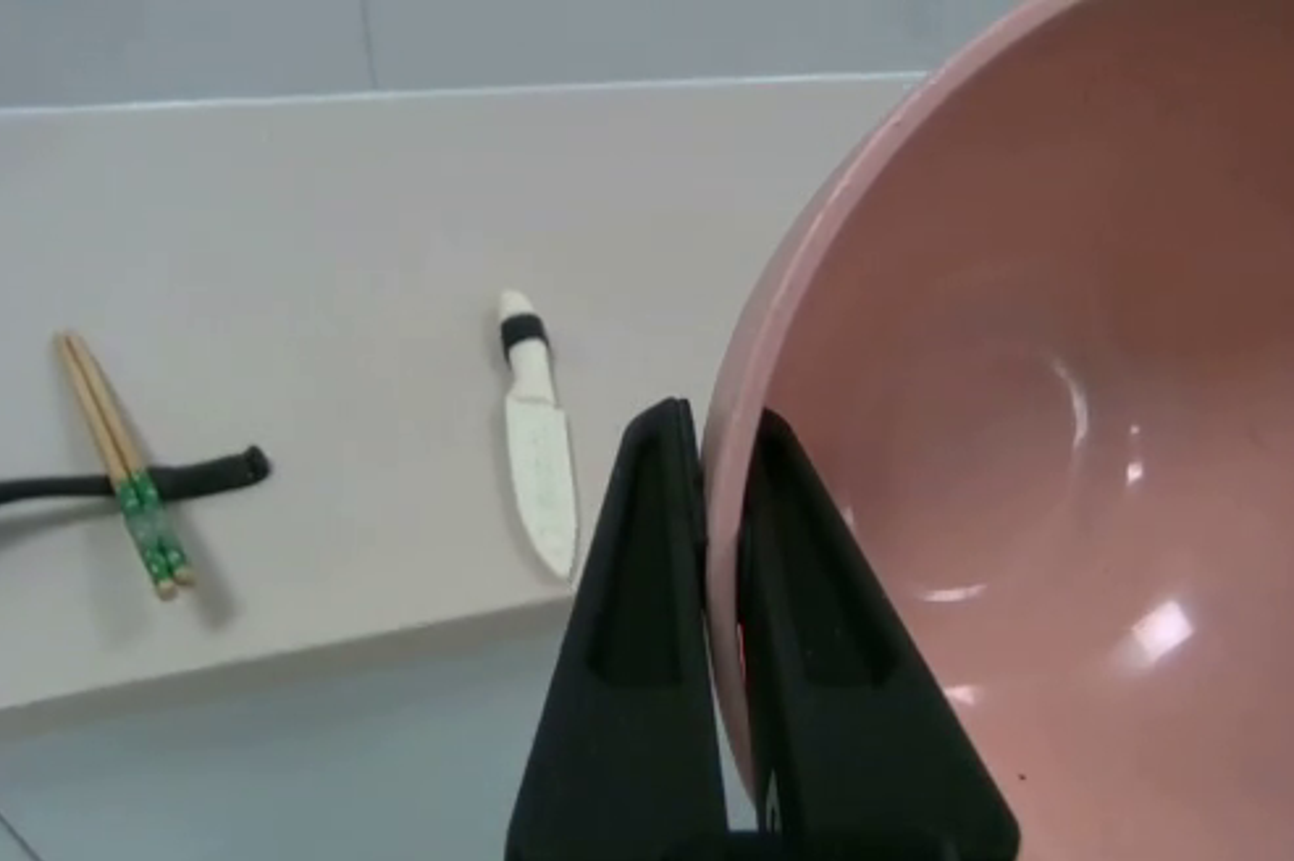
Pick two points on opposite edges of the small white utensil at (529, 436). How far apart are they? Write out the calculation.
True size: about 3.0 cm
Opposite edges: (504, 439), (567, 432)
Size in the image = sqrt((567 - 504)^2 + (439 - 432)^2) = 63 px
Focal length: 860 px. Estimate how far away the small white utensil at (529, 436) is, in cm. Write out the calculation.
Distance from the camera = focal length * true size / size in the image = 860 * 3.0 / 63 = 41.0 cm
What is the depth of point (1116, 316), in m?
0.155
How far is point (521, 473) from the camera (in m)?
0.388
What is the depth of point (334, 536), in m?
0.359
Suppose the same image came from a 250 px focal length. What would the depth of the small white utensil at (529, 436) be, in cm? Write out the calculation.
Distance from the camera = focal length * true size / size in the image = 250 * 3.0 / 63 = 11.9 cm
